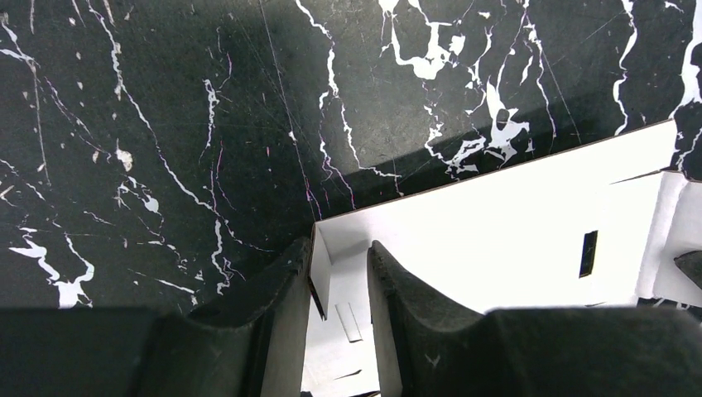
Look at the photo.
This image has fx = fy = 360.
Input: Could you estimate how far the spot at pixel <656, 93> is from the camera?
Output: About 17 centimetres
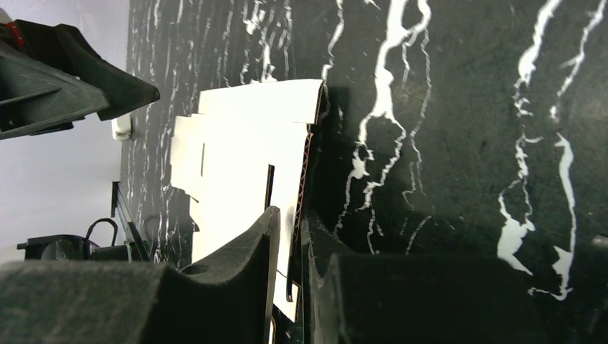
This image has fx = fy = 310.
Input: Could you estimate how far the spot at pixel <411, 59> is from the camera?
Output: About 12 centimetres
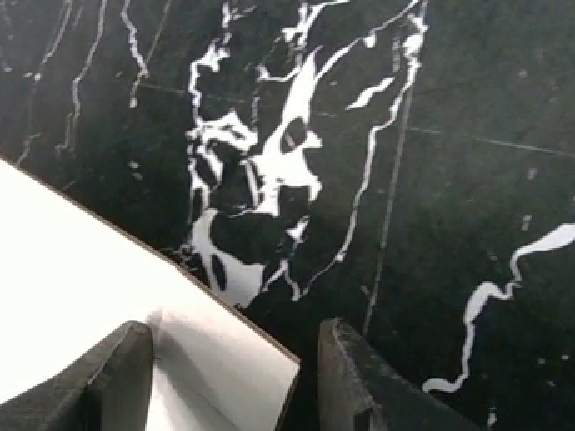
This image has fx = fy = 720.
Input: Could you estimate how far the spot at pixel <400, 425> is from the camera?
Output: About 9 centimetres
